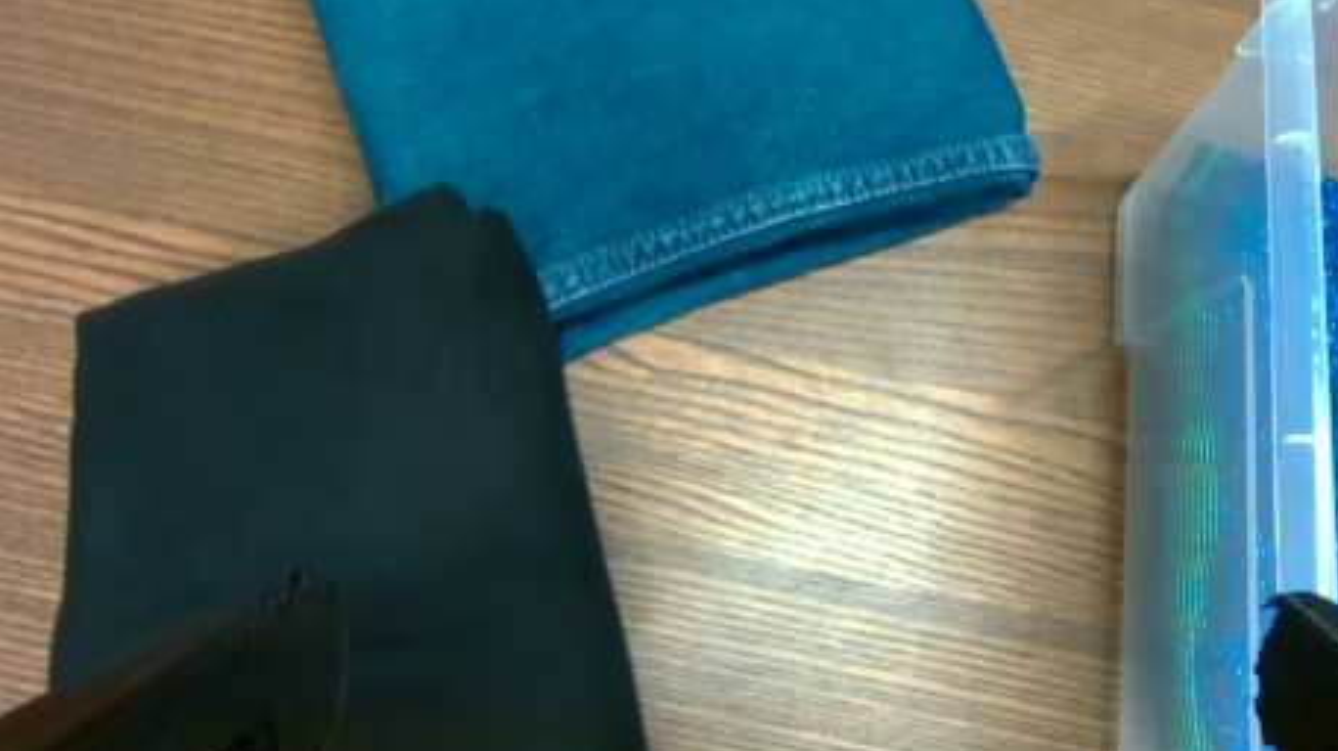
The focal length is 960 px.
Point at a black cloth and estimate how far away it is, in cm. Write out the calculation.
Position in the image: (321, 432)
Edges: (63, 606), (588, 490)
Size in the image = sqrt((588 - 63)**2 + (606 - 490)**2) = 538 px
Actual size ~ 14.1 cm
Distance = focal length * actual size / size in the image = 960 * 14.1 / 538 = 25.2 cm
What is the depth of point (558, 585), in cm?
26.6
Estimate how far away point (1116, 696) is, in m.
0.325
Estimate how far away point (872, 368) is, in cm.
35.0
